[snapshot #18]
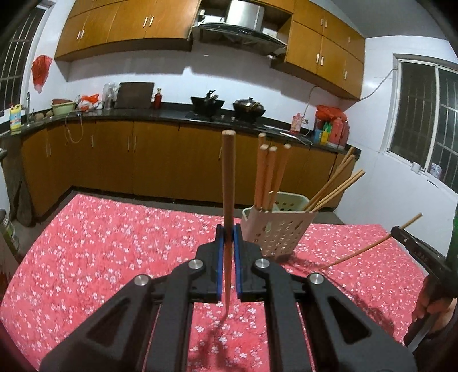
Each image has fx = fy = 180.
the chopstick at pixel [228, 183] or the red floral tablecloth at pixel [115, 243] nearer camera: the chopstick
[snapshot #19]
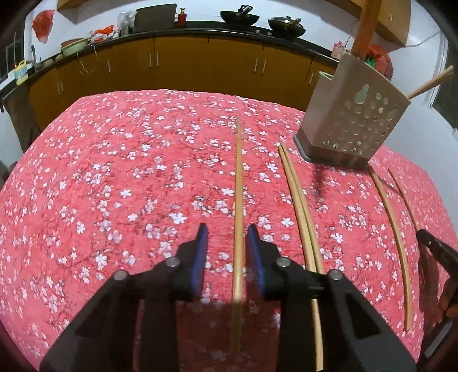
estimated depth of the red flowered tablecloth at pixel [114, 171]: 5.8 inches
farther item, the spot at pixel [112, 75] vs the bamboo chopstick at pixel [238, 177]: the spot at pixel [112, 75]
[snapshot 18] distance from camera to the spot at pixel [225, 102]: 66.2 inches
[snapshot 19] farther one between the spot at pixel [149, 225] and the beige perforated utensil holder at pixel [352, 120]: the beige perforated utensil holder at pixel [352, 120]
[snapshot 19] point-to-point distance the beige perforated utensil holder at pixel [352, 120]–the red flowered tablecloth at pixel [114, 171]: 10.2 inches
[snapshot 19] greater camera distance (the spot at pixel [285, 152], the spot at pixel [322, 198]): the spot at pixel [285, 152]
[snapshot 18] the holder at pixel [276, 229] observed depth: 11.3 inches
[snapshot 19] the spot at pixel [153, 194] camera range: 5.5 inches
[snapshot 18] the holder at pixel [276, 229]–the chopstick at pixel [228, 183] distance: 8.8 inches
